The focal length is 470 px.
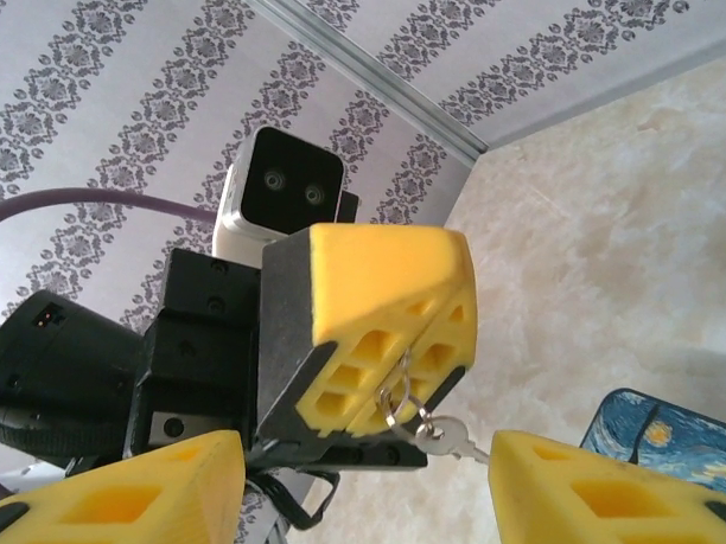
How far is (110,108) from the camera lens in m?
0.684

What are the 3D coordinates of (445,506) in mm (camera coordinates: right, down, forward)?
(80, 228, 447)

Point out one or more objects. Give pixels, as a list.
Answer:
- key (443,437)

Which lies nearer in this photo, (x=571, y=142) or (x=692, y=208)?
(x=692, y=208)

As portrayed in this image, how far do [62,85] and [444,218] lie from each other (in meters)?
0.637

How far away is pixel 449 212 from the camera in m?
0.871

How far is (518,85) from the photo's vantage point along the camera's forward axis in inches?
26.63

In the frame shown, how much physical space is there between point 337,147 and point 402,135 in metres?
0.125

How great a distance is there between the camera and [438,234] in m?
0.115

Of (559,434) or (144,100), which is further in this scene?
(144,100)

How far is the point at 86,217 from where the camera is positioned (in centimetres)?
67.3

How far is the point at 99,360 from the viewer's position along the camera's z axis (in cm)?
19.1

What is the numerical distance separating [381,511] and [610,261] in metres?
0.369

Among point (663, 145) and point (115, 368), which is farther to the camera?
point (663, 145)

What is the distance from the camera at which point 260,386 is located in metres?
0.127

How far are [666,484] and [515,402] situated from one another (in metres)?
0.395

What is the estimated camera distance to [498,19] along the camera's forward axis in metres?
0.586

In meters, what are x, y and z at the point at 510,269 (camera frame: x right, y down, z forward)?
(0.177, -0.003, 0.560)
